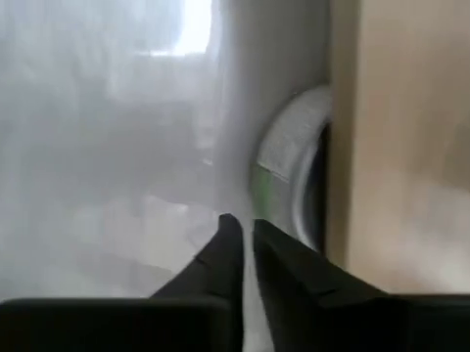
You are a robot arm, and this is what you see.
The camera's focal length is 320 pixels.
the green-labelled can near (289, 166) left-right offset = right: 1.7 cm
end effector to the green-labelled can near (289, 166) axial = 2.7 cm
